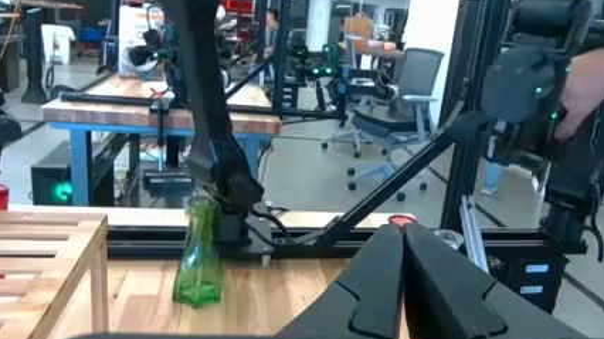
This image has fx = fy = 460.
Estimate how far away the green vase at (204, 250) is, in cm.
59.3
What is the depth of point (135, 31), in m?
2.038
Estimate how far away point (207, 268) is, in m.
0.584
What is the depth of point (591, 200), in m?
0.812
